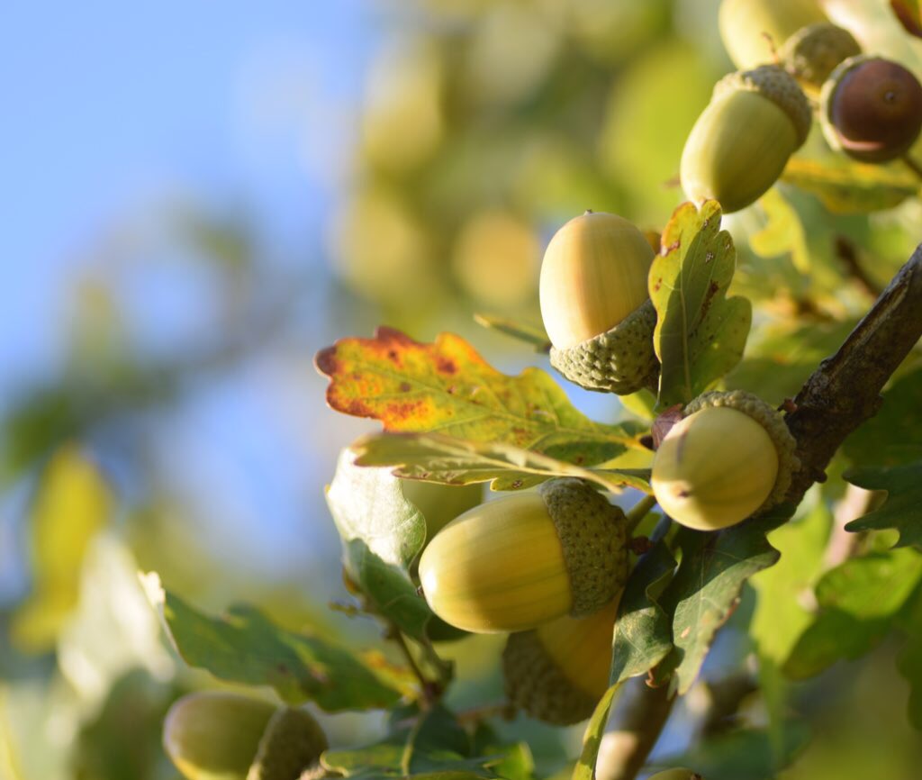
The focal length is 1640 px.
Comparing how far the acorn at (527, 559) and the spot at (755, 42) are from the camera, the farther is the spot at (755, 42).
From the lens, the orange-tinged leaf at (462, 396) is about 9 inches away.
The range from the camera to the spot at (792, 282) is 11 inches.
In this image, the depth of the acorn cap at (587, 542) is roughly 8 inches.
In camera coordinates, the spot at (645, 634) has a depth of 8 inches.
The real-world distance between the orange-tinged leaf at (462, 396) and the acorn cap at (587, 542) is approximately 1 inch.
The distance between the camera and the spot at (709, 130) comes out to 9 inches.
